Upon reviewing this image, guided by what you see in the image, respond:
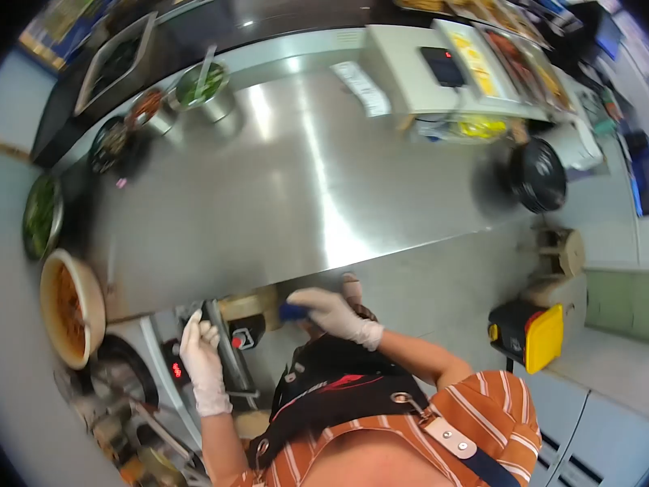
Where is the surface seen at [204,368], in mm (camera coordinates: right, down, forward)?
(-201, 203, 341)

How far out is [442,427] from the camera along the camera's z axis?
18.3 cm

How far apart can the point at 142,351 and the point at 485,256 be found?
5.566 ft

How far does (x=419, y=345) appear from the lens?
41.0 cm

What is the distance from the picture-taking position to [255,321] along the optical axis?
1.09 metres

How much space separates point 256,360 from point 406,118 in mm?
1372

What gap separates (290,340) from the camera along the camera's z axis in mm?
1250

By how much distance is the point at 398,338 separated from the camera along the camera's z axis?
434 millimetres

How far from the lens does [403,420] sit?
20.9 centimetres

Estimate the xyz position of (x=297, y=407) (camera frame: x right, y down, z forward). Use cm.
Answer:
(-4.0, 23.0, 29.4)

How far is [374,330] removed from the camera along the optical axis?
0.43 metres

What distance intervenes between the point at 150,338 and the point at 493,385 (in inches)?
29.62

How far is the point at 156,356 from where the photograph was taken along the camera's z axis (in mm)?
522

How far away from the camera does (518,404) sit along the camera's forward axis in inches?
6.47

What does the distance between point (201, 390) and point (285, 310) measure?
0.757 feet

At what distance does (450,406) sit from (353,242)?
3.961 feet

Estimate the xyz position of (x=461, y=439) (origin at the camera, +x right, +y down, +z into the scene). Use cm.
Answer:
(13.2, 18.9, 15.8)
